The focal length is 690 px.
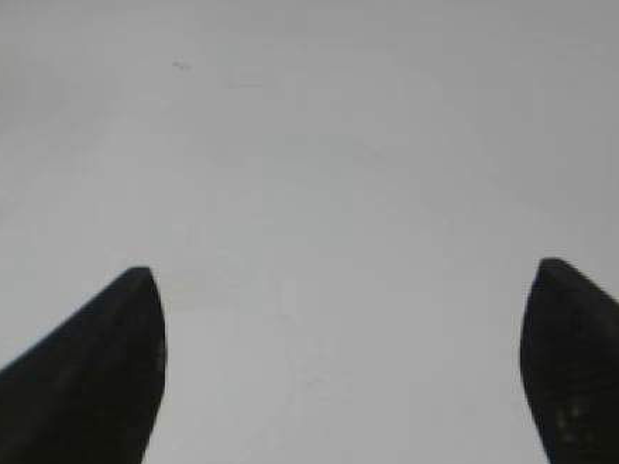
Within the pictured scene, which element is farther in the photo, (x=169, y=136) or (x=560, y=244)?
(x=169, y=136)

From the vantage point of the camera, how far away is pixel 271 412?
1.058ft

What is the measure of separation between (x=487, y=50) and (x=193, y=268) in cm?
24.0

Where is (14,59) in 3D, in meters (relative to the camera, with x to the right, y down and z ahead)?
(-0.183, -0.108, 0.440)

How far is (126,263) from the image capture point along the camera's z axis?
364mm

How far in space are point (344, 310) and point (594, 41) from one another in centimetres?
26.2

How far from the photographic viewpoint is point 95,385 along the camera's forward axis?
0.092m

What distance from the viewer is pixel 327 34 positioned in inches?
17.87

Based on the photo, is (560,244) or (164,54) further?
(164,54)

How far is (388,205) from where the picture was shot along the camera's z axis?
14.98 inches

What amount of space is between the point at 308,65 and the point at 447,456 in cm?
24.9

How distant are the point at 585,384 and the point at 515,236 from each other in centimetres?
28.2

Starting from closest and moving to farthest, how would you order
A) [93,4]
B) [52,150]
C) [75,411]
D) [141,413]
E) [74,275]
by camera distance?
[75,411]
[141,413]
[74,275]
[52,150]
[93,4]

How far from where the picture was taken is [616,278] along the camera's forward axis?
35.5 cm

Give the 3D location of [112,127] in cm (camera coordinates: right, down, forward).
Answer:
(-11.5, -6.2, 41.2)

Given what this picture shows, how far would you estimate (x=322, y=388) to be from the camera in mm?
327

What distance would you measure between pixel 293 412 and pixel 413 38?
0.847 ft

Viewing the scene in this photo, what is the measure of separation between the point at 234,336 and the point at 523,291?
147 mm

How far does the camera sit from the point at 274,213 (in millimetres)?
379

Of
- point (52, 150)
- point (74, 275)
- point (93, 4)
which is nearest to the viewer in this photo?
point (74, 275)

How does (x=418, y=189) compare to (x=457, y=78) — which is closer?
(x=418, y=189)

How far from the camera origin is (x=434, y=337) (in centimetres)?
34.0

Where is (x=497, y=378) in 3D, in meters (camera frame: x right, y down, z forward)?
(0.088, 0.069, 0.329)
